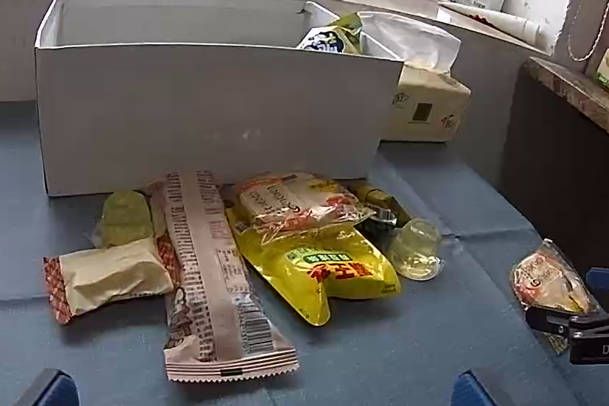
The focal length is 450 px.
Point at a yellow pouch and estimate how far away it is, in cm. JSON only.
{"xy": [321, 273], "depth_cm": 27.6}
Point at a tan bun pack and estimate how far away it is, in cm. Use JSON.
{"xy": [104, 277], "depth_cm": 24.9}
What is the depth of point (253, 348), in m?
0.243
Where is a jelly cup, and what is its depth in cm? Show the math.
Location: (415, 247)
Edge pixels: (411, 219), (416, 280)
Size in pixels = √((416 − 411)² + (280 − 219)²) = 61 px
Real size ≈ 4.6 cm
Distance from the camera = focal length × real size ÷ size in pixels = 450 × 4.6 ÷ 61 = 33.9 cm
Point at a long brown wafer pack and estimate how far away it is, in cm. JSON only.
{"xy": [211, 277], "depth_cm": 25.7}
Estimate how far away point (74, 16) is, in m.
0.405
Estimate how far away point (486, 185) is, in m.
0.470
